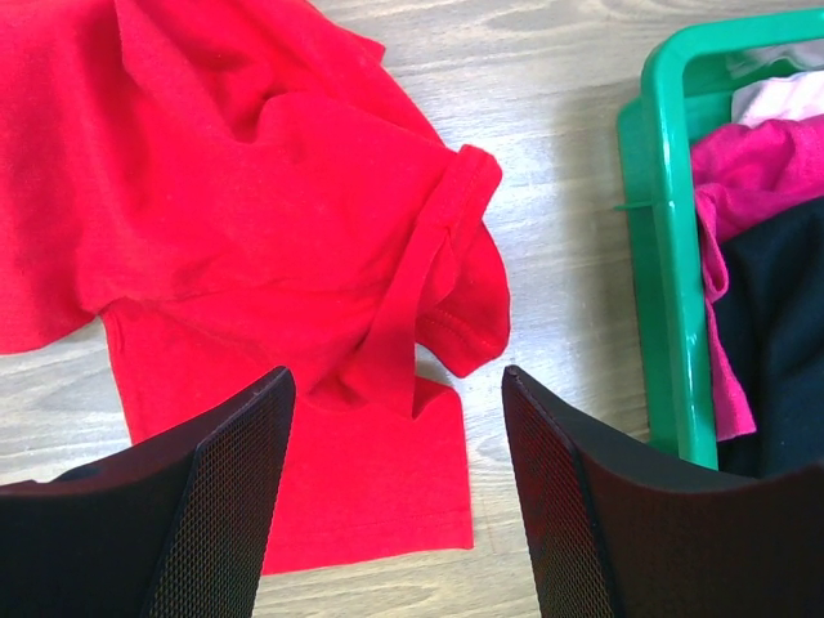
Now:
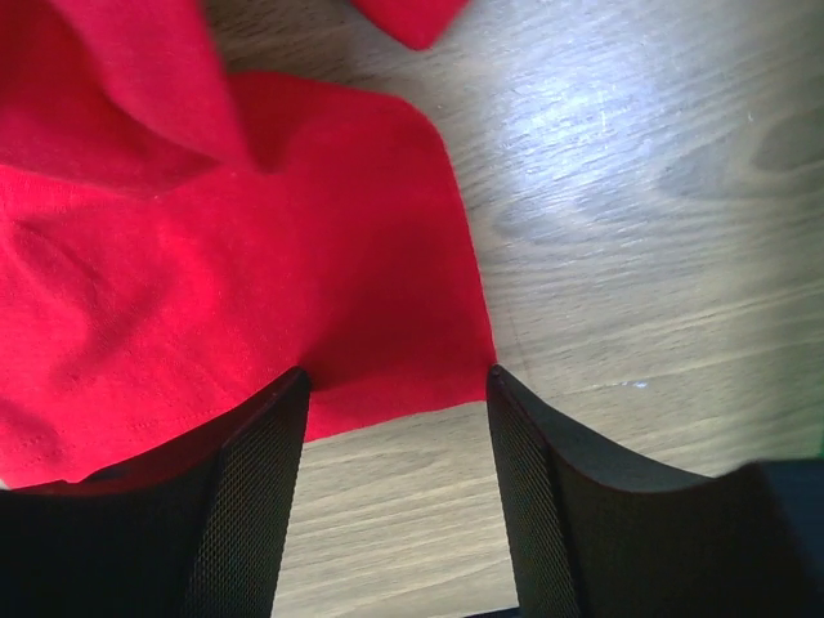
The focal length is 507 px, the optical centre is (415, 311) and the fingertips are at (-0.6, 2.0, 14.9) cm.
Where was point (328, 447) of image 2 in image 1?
[365, 577]
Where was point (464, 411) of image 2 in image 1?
[452, 557]
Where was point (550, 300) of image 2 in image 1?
[503, 492]
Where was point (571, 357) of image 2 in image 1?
[513, 528]
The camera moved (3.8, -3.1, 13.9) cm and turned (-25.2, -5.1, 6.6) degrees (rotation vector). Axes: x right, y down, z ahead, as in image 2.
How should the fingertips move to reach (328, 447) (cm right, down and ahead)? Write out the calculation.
Same point in image 1: (365, 577)
Lens distortion: small
With the camera's turn undone = (365, 577) rotated by (25.2, 5.1, -6.6) degrees = (429, 334)
Shift in y = 334 - 447 = -113 px
Pixels from centre = 334 - 311 = 23 px
Depth = (focal length * move down - pixels from centre * move ahead) / shift = (507 * (-3.1) - 23 * 13.9) / (-113) = (-1571.7 - 319.7) / (-113) = -1891.4 / (-113) = 16.7 cm
Right of the camera = (x - centre x) * depth / focal length = (328 - 415) * 16.7 / 507 = -2.9 cm
Down from the camera = (y - centre y) * depth / focal length = (447 - 311) * 16.7 / 507 = 4.5 cm
From the fingertips = (right, down, depth) - fingertips = (-2.9, 4.5, 16.7) - (-0.6, 2.0, 14.9) = (-2.3, 2.5, 1.8) cm
If I closed now, would that point be between the fingertips? no
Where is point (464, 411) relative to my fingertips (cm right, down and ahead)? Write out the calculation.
Same point in image 1: (452, 557)
Lens distortion: small
With the camera's turn undone = (452, 557) rotated by (25.2, 5.1, -6.6) degrees = (506, 311)
Shift in y = 311 - 411 = -100 px
Pixels from centre = 311 - 311 = 0 px
Depth = (focal length * move down - pixels from centre * move ahead) / shift = (507 * (-3.1) - 0 * 13.9) / (-100) = (-1571.7 - 0) / (-100) = -1571.7 / (-100) = 15.7 cm
Right of the camera = (x - centre x) * depth / focal length = (464 - 415) * 15.7 / 507 = 1.5 cm
Down from the camera = (y - centre y) * depth / focal length = (411 - 311) * 15.7 / 507 = 3.1 cm
From the fingertips = (right, down, depth) - fingertips = (1.5, 3.1, 15.7) - (-0.6, 2.0, 14.9) = (2.1, 1.1, 0.8) cm
If I closed now, would that point be between the fingertips? maybe
